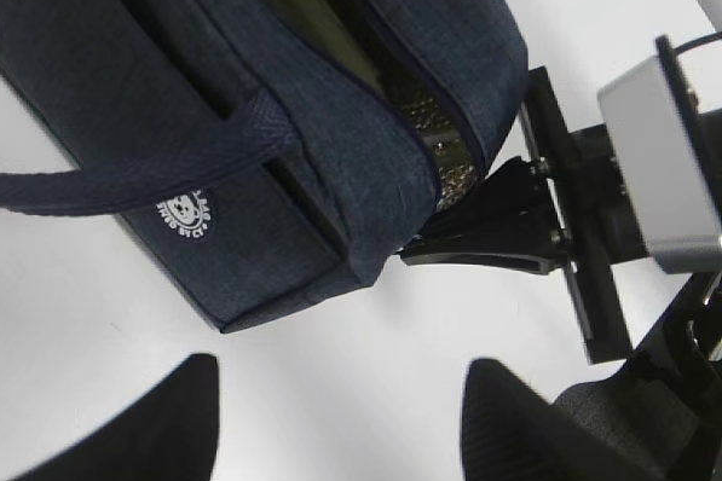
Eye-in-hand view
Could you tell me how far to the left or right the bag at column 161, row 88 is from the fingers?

Roughly 7.5 cm to the left for the bag at column 161, row 88.

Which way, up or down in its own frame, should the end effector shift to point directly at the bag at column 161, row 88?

To aim directly at the bag at column 161, row 88, the end effector must shift, in its own frame, up.

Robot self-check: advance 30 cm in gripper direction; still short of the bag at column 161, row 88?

no

